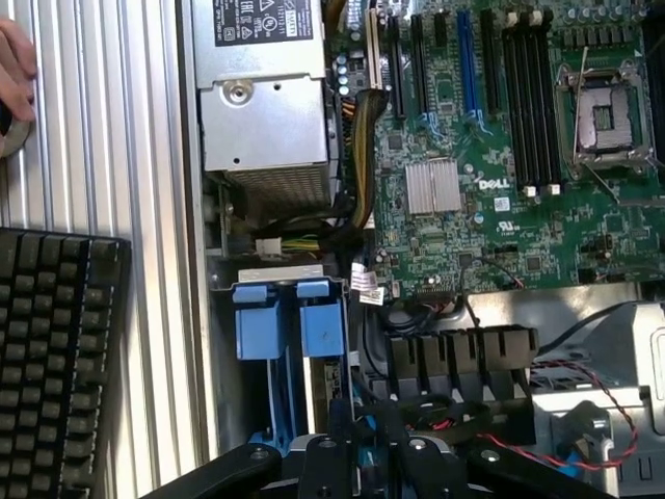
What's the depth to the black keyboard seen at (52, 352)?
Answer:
~33.4 cm
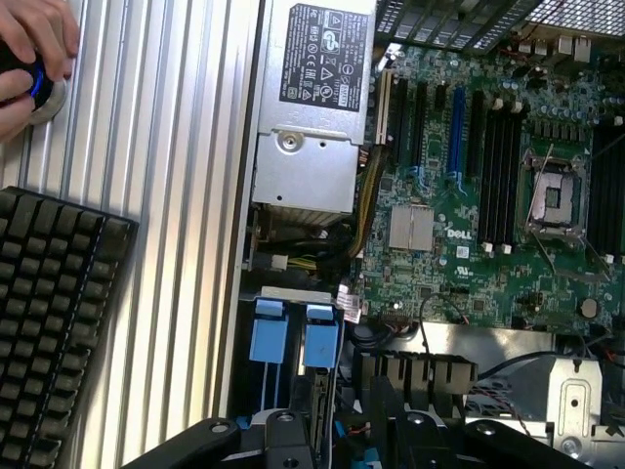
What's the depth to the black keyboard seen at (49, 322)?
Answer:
~33.7 cm
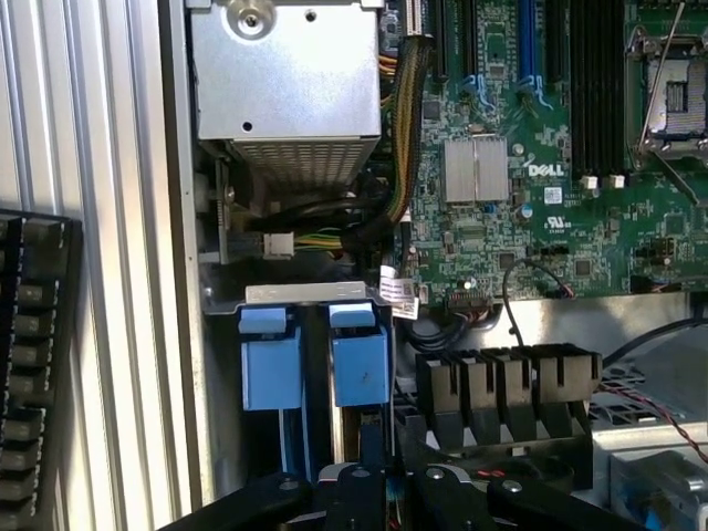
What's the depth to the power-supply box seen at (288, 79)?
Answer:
~14.6 cm
